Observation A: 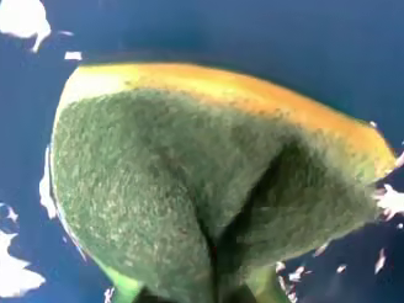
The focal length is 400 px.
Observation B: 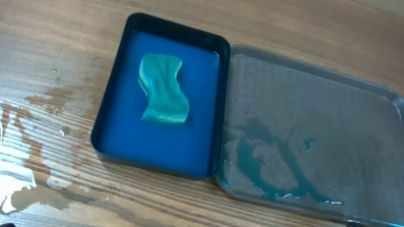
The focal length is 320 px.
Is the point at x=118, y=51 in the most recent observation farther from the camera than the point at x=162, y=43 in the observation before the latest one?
yes
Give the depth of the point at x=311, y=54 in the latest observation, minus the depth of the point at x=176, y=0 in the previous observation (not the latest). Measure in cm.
59.6
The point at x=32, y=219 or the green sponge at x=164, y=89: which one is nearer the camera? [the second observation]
point at x=32, y=219
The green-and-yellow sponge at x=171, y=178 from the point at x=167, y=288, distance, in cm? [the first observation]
2.3
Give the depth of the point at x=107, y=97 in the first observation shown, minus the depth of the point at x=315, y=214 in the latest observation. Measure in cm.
-42.7
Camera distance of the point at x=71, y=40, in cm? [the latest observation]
52.9
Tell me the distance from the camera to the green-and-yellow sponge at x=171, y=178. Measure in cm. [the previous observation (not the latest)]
8.4
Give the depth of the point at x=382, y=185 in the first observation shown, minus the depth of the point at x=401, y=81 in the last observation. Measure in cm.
-62.0
